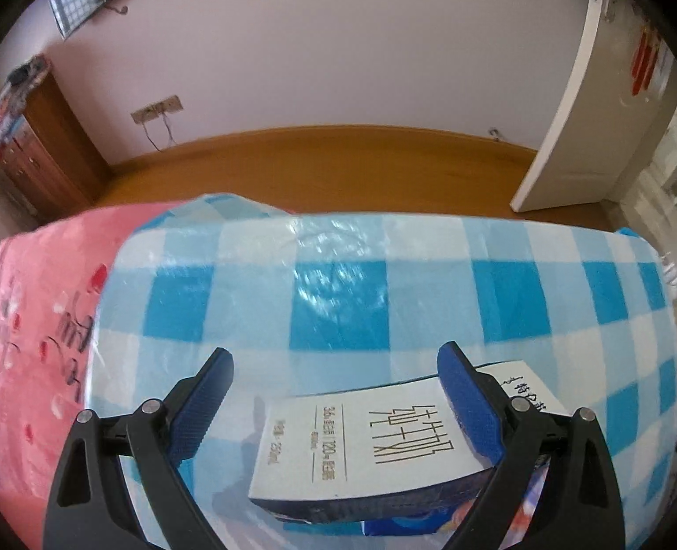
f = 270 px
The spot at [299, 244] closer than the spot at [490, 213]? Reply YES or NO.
YES
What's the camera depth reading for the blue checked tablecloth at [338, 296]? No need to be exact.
I'd say 16 cm.
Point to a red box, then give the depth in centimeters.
I'd need a view that shows the red box, and this one doesn't.
